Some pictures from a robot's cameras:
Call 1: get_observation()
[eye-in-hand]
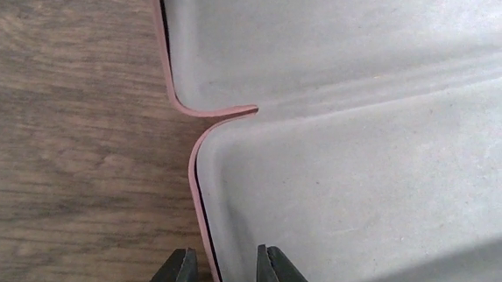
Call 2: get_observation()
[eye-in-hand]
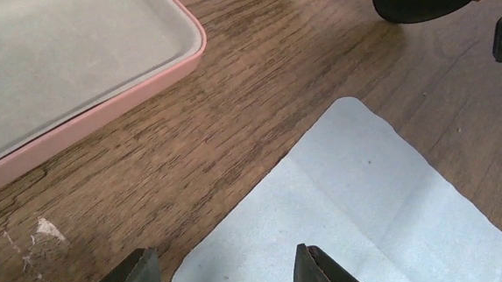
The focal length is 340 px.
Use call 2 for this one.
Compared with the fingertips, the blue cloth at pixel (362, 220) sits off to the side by 6 cm to the right.
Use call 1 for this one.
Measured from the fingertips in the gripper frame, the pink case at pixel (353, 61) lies 5 cm to the right, 5 cm up and 6 cm forward.
